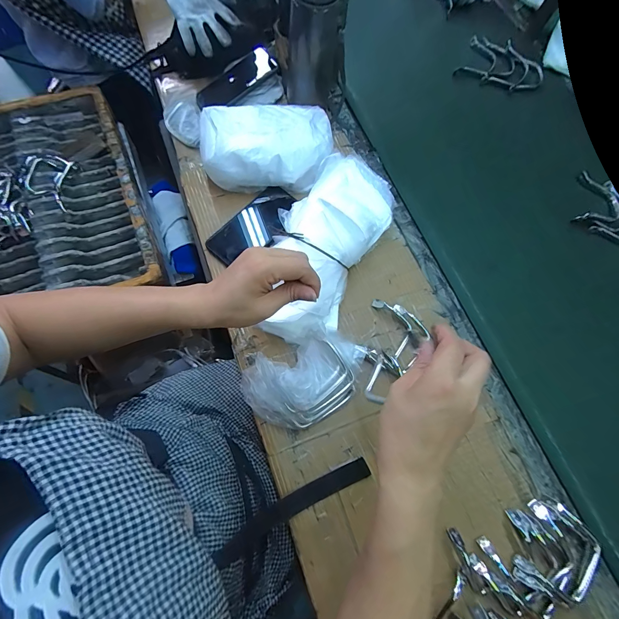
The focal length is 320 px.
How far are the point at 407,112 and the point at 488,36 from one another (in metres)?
0.299

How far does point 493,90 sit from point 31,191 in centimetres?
98.2

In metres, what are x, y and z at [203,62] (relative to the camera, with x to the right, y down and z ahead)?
(-0.208, -0.486, 0.623)

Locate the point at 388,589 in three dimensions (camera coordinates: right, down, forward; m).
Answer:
(0.059, 0.208, 0.235)

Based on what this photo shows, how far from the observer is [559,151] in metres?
0.621

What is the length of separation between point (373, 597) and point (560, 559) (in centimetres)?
31.4

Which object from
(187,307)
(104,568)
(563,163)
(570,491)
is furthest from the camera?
(563,163)

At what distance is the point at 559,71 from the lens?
27.66 inches

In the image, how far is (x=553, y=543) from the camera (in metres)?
0.405

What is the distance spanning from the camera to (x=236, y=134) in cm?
49.0

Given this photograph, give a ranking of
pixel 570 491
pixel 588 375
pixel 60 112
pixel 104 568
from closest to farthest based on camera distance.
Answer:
pixel 104 568 < pixel 570 491 < pixel 588 375 < pixel 60 112

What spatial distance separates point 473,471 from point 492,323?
13.05 inches

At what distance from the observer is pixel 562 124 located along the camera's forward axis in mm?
638

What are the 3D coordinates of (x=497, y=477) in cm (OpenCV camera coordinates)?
(25.2, 22.4, 42.2)

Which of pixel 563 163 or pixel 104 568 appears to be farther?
pixel 563 163

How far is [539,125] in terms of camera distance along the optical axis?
0.640m

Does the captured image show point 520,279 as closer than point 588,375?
No

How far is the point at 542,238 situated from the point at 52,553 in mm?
781

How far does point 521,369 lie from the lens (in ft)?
2.011

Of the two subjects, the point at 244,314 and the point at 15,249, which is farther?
the point at 15,249

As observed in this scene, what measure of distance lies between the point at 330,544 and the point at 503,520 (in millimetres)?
224

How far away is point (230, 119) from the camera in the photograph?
1.639 feet

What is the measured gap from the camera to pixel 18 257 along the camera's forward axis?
61.3 cm
